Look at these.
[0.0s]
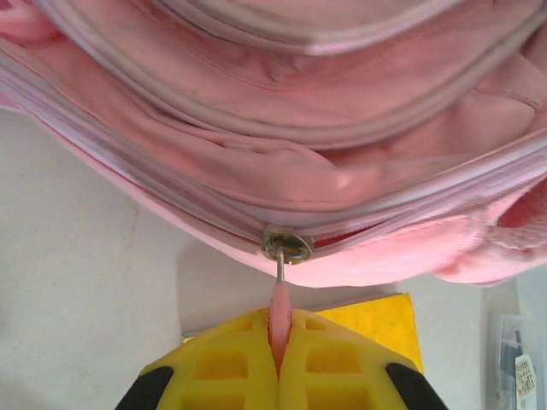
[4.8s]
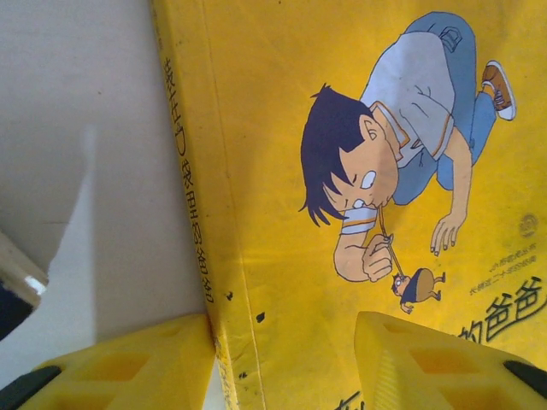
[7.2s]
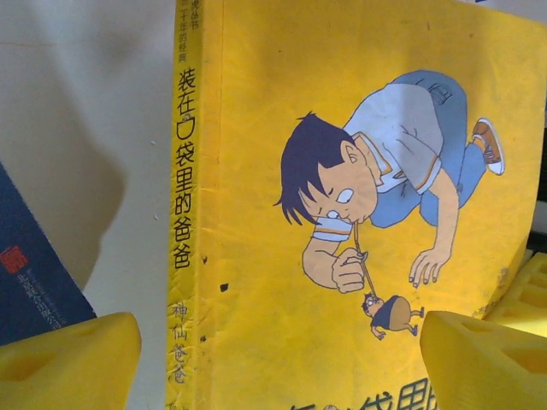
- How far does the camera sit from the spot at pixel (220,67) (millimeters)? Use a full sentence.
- From where the picture was taken, the spot at pixel (220,67) is about 86 mm away.
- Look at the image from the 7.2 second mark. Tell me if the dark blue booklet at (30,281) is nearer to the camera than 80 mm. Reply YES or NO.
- NO
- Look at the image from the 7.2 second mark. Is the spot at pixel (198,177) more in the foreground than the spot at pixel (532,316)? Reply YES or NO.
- YES
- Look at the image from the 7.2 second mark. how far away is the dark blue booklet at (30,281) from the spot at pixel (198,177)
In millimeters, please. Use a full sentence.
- In the real scene, the spot at pixel (198,177) and the dark blue booklet at (30,281) are separated by 69 mm, point to point.
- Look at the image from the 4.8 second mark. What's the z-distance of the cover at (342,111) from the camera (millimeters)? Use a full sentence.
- The cover at (342,111) lies at roughly 92 mm from the camera.
